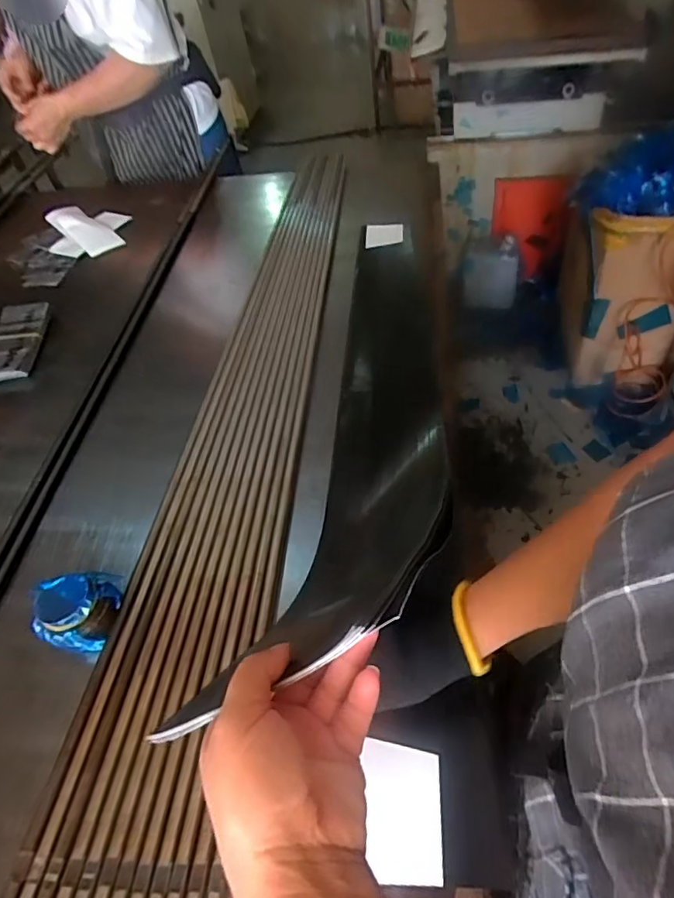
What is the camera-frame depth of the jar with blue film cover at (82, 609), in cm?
49.2
